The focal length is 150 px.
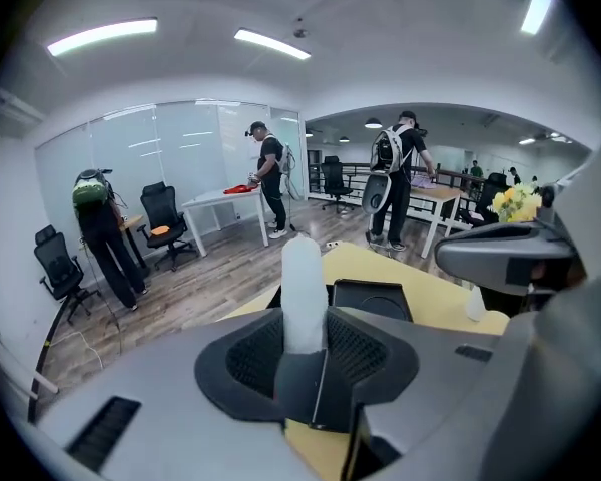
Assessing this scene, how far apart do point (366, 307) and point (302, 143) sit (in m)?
4.288

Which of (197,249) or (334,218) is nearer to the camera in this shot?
(197,249)

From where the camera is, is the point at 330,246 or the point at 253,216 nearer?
the point at 330,246

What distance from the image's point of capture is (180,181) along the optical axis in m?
2.027

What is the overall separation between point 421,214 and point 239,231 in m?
3.377

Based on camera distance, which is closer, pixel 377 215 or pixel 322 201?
pixel 377 215

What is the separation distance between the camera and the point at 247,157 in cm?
271.4

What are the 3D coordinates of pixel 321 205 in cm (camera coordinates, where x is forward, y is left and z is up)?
(358.6, -49.8, 84.2)

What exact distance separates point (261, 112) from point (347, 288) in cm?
370.4

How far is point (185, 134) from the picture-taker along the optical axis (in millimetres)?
1801

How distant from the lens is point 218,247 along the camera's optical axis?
2128mm

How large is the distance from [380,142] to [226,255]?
2.258 meters

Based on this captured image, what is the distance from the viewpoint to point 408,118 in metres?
1.082

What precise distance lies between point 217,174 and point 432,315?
314.2cm

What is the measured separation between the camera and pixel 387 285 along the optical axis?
259 mm

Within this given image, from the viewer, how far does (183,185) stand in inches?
81.93

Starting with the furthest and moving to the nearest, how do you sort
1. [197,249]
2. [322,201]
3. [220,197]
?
[322,201] > [197,249] > [220,197]

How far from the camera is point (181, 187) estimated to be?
2.068 metres

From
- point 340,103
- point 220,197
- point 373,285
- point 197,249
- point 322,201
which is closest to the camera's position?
point 373,285

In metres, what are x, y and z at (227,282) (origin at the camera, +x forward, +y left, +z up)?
(1.462, 0.751, -0.434)

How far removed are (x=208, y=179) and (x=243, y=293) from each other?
7.127 feet

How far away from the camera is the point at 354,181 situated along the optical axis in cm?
310.1

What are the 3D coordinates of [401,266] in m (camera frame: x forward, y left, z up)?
(0.424, -0.319, -0.083)
